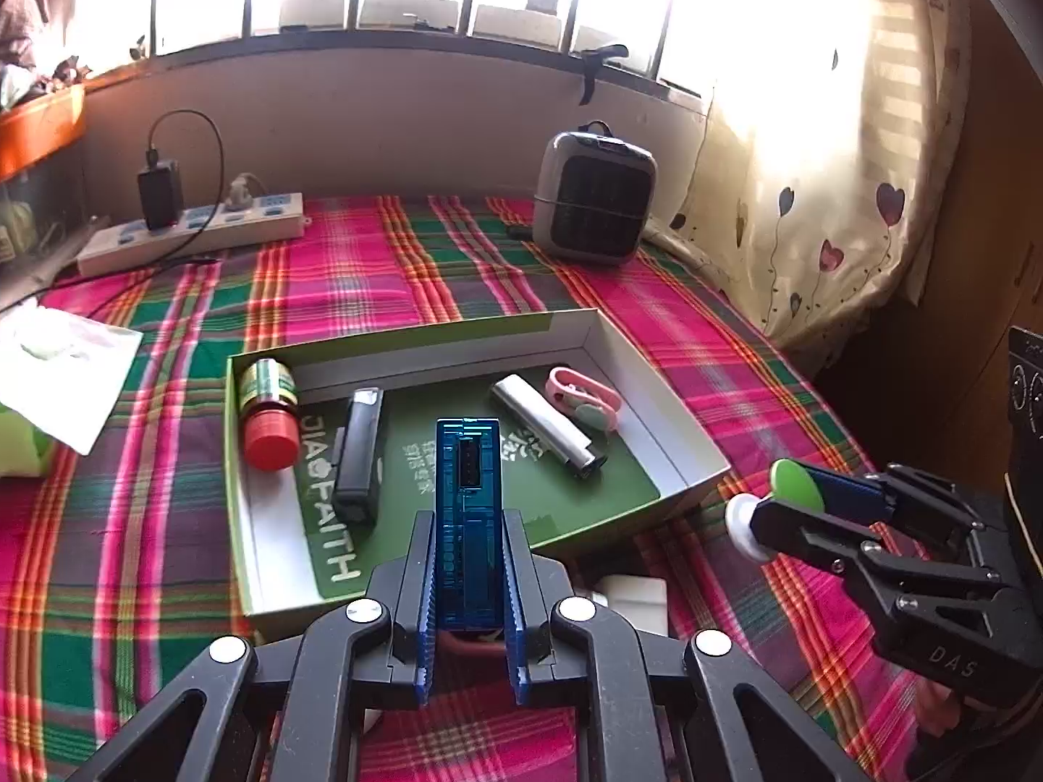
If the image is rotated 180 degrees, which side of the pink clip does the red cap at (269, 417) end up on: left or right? right
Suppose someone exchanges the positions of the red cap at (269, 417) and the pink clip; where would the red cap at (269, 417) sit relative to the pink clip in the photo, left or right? right
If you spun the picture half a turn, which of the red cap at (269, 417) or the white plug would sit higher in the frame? the white plug
